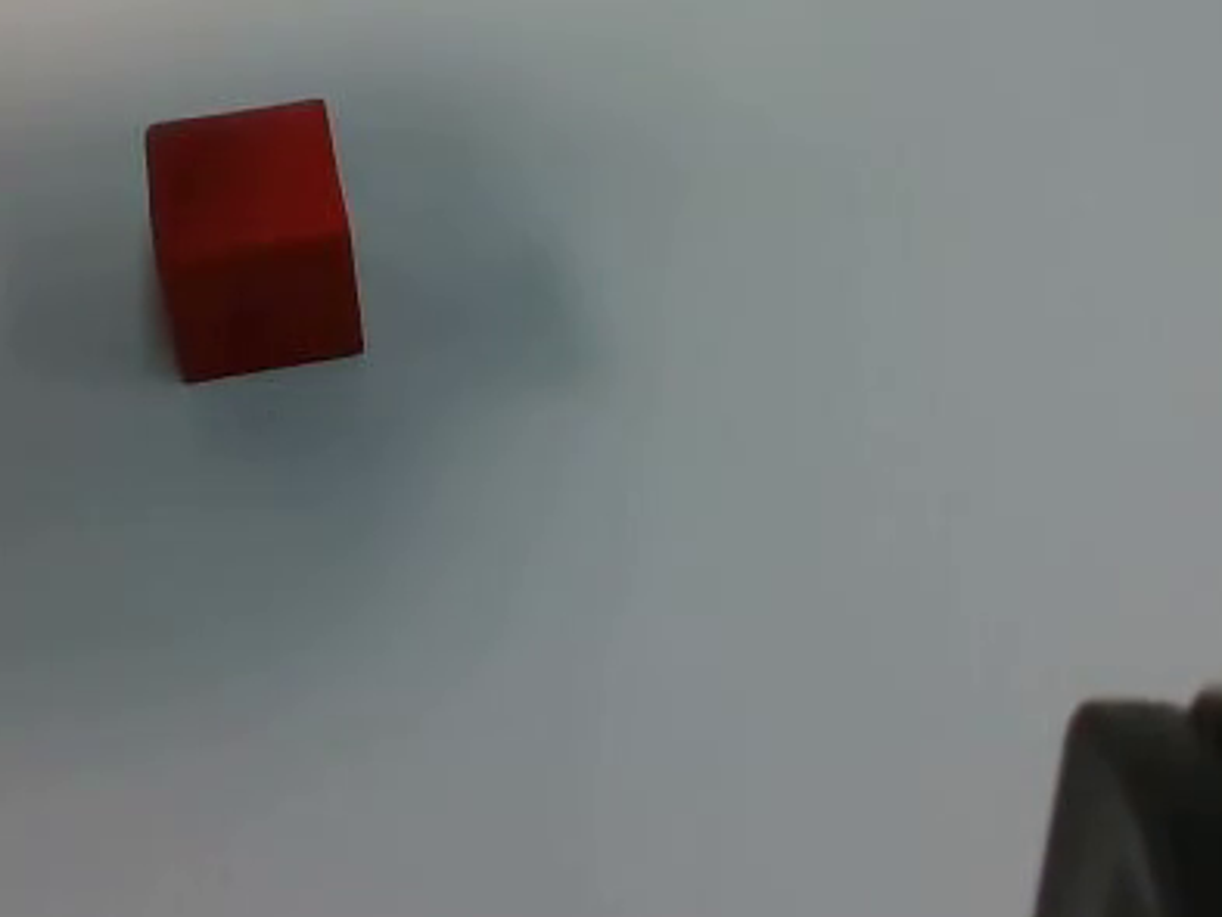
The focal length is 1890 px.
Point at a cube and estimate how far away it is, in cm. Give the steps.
Position in the image: (250, 237)
Edges: (231, 114), (270, 369)
Apparent size = √((270 − 231)² + (369 − 114)²) = 258 px
Actual size ≈ 6.7 cm
Distance = focal length × actual size / apparent size = 1890 × 6.7 / 258 = 49.1 cm
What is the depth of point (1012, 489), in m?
0.47
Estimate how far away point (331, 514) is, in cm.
47.0
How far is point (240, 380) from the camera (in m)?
0.50
